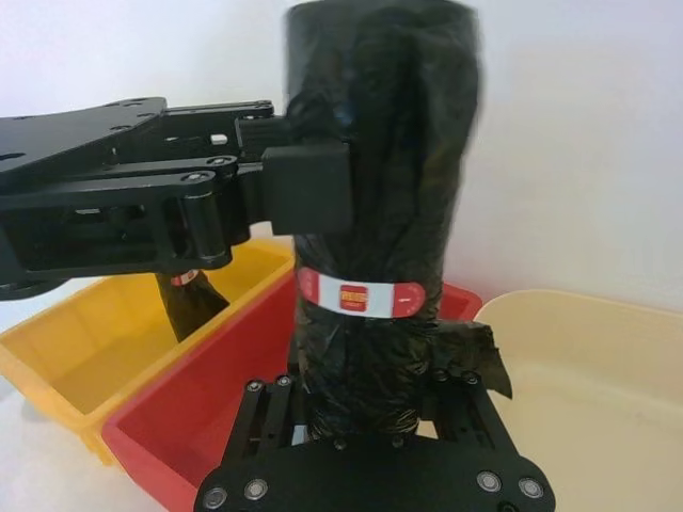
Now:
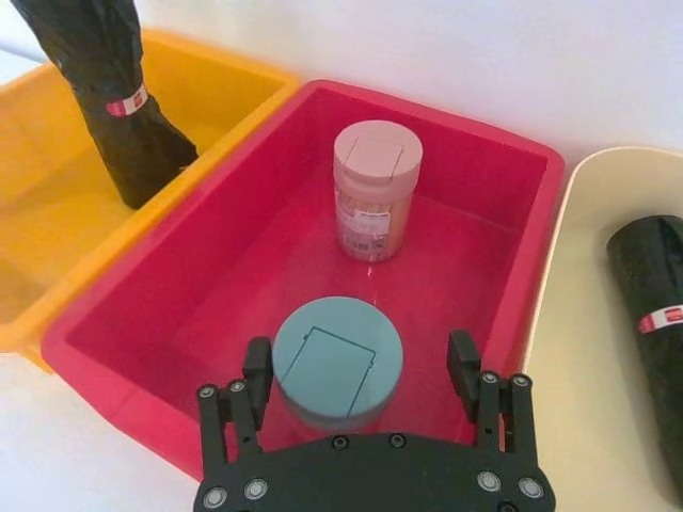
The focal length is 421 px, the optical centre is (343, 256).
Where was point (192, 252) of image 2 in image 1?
[210, 375]
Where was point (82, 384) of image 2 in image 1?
[119, 453]
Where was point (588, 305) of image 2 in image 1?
[526, 421]
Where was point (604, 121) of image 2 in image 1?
[516, 271]
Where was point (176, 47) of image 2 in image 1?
hidden
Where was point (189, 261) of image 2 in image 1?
[208, 382]
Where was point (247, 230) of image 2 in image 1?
[256, 362]
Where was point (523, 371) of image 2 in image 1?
hidden
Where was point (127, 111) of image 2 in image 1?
[183, 282]
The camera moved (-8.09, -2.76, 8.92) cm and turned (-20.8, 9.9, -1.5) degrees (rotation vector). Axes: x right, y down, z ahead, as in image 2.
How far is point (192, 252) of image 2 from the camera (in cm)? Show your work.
Same point in image 1: (210, 375)
Lens distortion: small
With the camera's turn undone = (210, 375) rotated by (20.8, -9.9, 1.5) degrees = (129, 217)
Parallax in x = 129 - 192 = -63 px
Pixels from centre = 129 - 343 = -214 px
Depth = (focal length * move right - pixels from centre * move ahead) / parallax = (421 * (-8.09) - (-214) * 8.92) / (-63) = (-3405.89 - (-1908.88)) / (-63) = -1497.01 / (-63) = 23.8 cm
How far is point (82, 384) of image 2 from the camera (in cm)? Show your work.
Same point in image 1: (119, 453)
Lens distortion: small
With the camera's turn undone = (119, 453) rotated by (20.8, -9.9, 1.5) degrees = (40, 292)
Parallax in y = 292 - 384 = -92 px
Pixels from centre = 292 - 256 = 36 px
Depth = (focal length * move down - pixels from centre * move ahead) / parallax = (421 * (-2.76) - 36 * 8.92) / (-92) = (-1161.96 - 321.12) / (-92) = -1483.08 / (-92) = 16.1 cm
